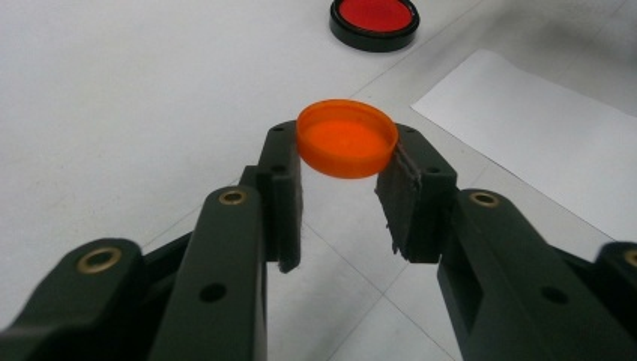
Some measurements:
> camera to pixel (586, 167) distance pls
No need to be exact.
about 19 cm
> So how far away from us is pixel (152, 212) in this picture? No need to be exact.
about 16 cm
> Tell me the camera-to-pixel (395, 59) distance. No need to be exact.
about 24 cm
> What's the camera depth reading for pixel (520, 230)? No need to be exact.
about 7 cm
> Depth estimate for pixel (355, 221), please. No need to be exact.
about 16 cm
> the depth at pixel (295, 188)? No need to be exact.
about 8 cm
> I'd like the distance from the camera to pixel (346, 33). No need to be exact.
about 24 cm
